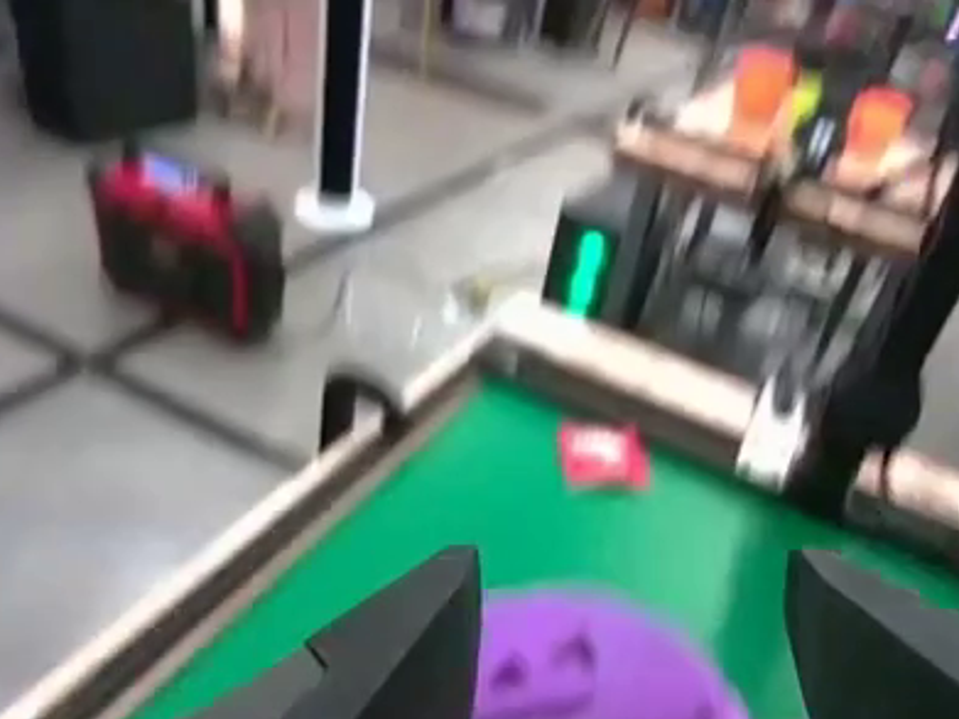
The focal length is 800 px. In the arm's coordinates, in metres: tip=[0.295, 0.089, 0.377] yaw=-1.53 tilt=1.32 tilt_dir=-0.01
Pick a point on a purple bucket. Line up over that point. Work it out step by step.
Purple bucket: at (607, 703)
Going straight down, the gripper lands: below the picture
Gap right in the picture ≈ 0.071 m
Gap up in the picture ≈ 0.228 m
Picture right, in the arm's axes = (cos(yaw), sin(yaw)) = (cos(-1.53), sin(-1.53)) = (0.041, -0.999)
Picture up, in the arm's axes = (-sin(yaw), cos(yaw)) = (0.999, 0.041)
Move = gap right · picture right + gap up · picture up = 0.071 · (0.041, -0.999) + 0.228 · (0.999, 0.041) = (0.231, -0.062) m
New position = tip + move = (0.295, 0.089) + (0.231, -0.062) = (0.526, 0.027) m
Distance to move = √(0.231² + (-0.062)²) = 0.239 m
Lined up to begin with (within 0.02 m)? 0.239 ≥ 0.02, so no
